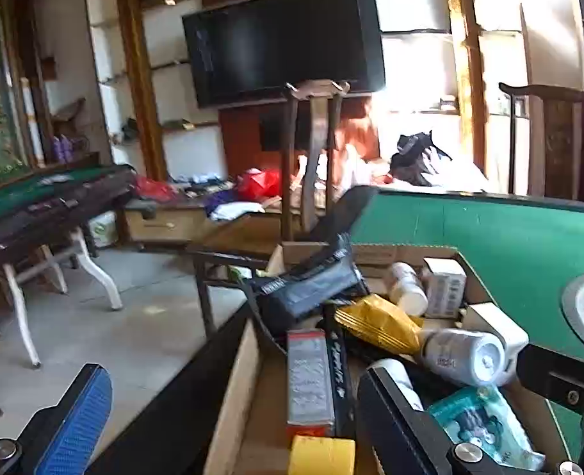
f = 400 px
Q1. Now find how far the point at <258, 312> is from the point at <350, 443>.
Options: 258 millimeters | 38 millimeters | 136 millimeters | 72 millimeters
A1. 136 millimeters

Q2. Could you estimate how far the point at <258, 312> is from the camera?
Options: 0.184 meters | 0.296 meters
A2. 0.296 meters

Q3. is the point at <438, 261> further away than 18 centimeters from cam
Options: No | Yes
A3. Yes

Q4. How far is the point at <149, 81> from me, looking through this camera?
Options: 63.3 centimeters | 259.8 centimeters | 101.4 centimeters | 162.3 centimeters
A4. 259.8 centimeters

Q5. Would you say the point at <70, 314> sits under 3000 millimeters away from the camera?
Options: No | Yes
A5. Yes

